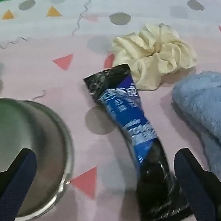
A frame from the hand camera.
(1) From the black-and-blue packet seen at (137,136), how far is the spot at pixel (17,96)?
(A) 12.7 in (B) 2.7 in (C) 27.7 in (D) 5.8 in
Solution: D
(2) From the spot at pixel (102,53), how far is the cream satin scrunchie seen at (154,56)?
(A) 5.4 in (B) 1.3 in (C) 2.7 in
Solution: C
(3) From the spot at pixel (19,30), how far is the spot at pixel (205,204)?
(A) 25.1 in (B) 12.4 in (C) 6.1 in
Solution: B
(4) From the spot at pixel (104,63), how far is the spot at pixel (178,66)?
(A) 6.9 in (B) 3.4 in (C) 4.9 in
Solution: B
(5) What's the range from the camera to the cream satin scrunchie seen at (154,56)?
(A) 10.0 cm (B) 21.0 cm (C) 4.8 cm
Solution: B
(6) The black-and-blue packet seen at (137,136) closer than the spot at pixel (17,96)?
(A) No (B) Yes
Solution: B
